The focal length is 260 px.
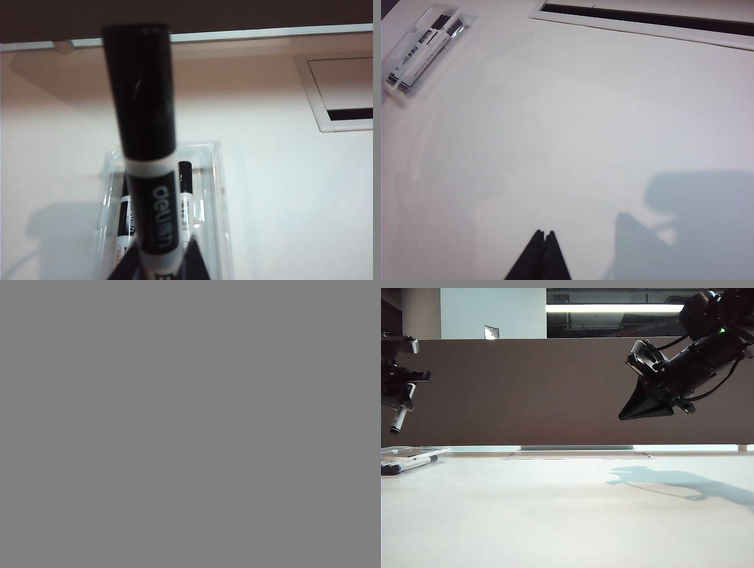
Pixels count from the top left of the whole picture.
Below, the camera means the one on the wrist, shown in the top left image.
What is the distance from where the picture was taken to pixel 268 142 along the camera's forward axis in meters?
0.27

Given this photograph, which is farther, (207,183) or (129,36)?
(207,183)

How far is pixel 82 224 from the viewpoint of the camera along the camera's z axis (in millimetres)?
235

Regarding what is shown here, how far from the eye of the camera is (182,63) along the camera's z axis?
1.125ft

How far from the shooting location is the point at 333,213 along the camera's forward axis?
23.2cm

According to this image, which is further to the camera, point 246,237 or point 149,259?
point 246,237

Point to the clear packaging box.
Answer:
[219, 193]

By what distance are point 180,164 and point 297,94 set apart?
16.5 cm

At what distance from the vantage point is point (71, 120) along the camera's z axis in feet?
0.98

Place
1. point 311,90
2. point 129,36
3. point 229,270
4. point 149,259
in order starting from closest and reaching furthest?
point 129,36 < point 149,259 < point 229,270 < point 311,90

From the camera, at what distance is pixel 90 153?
274mm

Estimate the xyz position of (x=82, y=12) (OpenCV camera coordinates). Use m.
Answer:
(-0.124, -0.147, 0.305)

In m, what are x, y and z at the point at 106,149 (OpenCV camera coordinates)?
(-0.088, 0.009, 0.276)

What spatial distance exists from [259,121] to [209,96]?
65 mm

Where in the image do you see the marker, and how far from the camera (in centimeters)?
(142,116), 5.7 centimeters

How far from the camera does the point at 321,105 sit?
29.6cm

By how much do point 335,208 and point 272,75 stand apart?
17.0 cm

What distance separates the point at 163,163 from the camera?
0.06 m

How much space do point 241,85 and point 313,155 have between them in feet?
0.38
